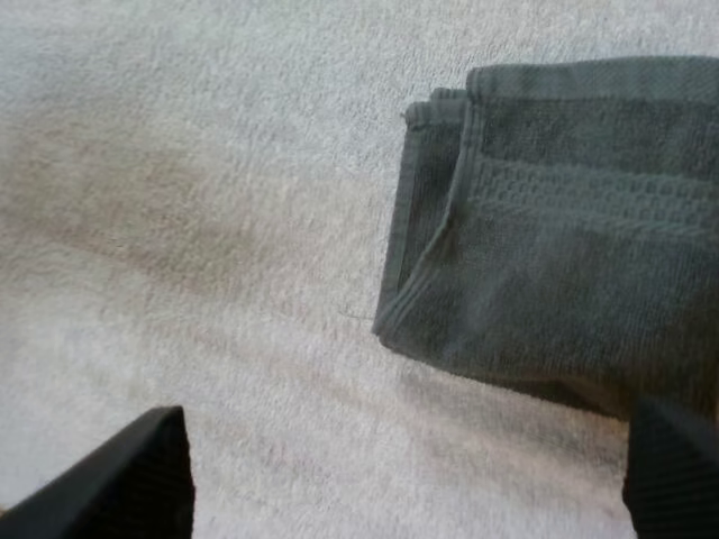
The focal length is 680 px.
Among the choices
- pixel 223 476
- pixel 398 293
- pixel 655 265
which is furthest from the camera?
pixel 223 476

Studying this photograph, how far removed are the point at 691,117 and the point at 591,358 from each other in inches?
4.24

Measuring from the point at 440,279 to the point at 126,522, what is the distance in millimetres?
247

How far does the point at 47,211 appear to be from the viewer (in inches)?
18.47

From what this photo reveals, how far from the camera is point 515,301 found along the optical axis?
300mm

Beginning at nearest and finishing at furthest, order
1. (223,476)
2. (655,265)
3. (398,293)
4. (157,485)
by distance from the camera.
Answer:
(157,485)
(655,265)
(398,293)
(223,476)

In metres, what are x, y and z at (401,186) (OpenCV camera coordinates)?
(0.017, -0.047, 0.343)

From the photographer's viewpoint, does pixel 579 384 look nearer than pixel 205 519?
Yes

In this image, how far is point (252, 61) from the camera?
1.365 feet

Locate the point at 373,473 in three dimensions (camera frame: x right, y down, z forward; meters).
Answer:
(0.003, 0.099, 0.350)

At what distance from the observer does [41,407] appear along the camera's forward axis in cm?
45.0

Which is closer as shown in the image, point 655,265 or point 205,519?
point 655,265

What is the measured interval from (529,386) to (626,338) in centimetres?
5.4

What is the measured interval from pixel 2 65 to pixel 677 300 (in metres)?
0.49

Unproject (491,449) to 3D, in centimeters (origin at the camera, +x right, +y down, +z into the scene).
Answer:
(5.9, 8.1, 32.7)

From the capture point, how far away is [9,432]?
459 millimetres

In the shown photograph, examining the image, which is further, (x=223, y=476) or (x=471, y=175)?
(x=223, y=476)

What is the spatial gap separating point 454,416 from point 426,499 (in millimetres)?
43

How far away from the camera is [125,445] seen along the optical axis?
0.09 m

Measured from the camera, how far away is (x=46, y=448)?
1.454ft

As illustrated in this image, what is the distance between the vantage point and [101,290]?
441 mm

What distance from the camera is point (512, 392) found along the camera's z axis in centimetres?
32.7

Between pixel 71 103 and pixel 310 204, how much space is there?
0.681 ft
